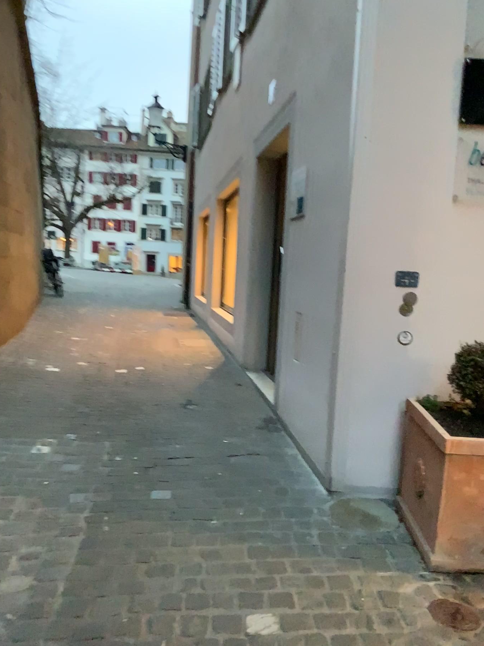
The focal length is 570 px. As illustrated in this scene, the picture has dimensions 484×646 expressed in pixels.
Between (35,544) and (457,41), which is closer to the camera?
(35,544)

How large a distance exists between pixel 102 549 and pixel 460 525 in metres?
1.44

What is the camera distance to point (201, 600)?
2004 millimetres

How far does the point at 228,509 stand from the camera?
2691mm

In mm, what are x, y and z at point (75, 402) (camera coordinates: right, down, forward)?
(-1264, 605, 4314)

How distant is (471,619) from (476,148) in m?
2.04

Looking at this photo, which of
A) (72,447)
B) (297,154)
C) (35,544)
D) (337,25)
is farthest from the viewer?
(297,154)

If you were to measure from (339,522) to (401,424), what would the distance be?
0.57m

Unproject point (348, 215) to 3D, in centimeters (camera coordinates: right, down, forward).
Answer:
(51, -52, 271)

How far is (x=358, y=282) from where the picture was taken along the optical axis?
2.78 meters

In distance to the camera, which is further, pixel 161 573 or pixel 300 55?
pixel 300 55

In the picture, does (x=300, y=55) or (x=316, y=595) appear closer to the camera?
(x=316, y=595)

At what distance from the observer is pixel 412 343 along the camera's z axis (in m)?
2.81

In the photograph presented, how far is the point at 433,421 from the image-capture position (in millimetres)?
2370

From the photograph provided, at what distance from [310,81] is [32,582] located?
10.8ft

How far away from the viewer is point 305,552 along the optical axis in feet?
7.67

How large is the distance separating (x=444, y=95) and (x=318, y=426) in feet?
5.68

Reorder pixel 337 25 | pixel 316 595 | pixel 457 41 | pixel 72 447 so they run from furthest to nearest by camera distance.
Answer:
pixel 72 447 → pixel 337 25 → pixel 457 41 → pixel 316 595

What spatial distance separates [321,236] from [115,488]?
5.57 feet

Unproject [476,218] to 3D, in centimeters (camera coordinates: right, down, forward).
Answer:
(114, -51, 274)

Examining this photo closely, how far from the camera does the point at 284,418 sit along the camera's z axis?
3949mm

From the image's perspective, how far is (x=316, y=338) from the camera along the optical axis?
2999 mm

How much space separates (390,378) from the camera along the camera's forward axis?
111 inches
